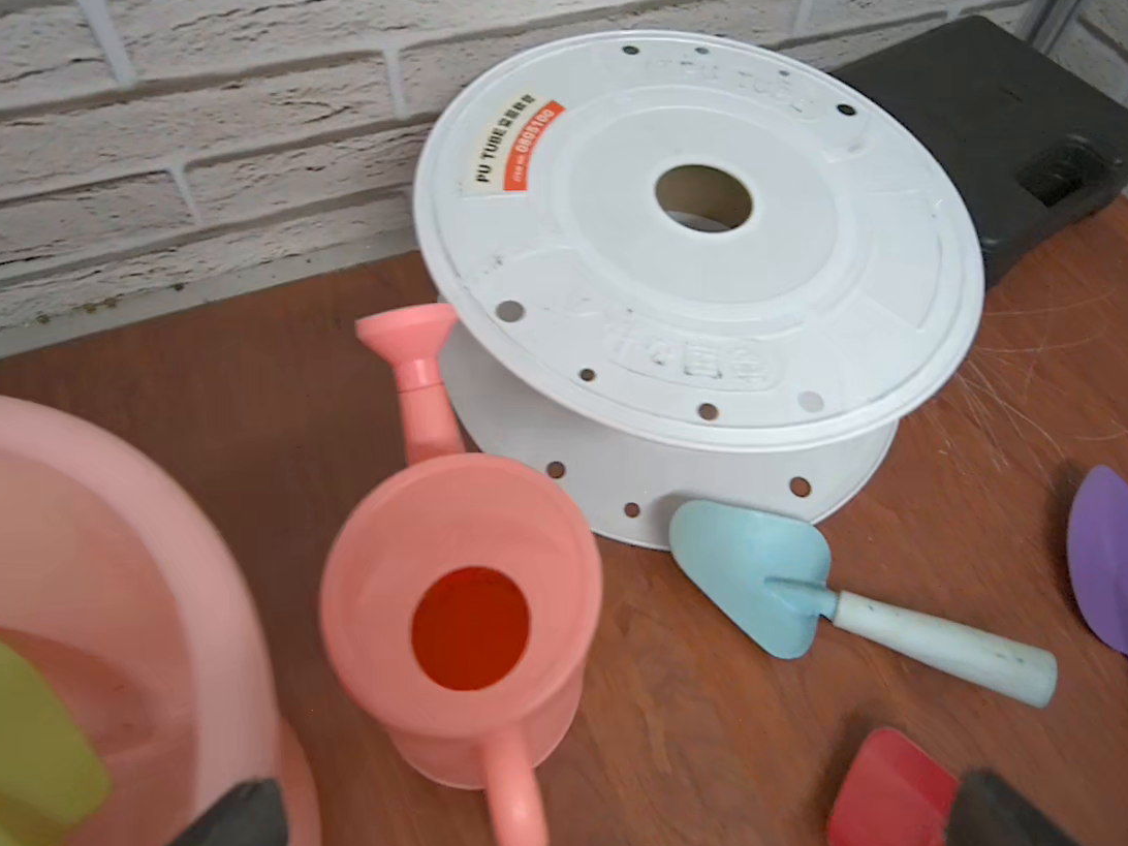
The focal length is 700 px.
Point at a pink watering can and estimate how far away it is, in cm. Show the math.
Location: (460, 595)
Edge pixels: (326, 568), (599, 605)
Size in the image = sqrt((599 - 326)^2 + (605 - 568)^2) = 275 px
Actual size ≈ 9.3 cm
Depth = focal length * actual size / size in the image = 700 * 9.3 / 275 = 23.7 cm
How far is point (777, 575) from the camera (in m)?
0.370
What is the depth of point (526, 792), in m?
0.225
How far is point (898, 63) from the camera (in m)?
0.544
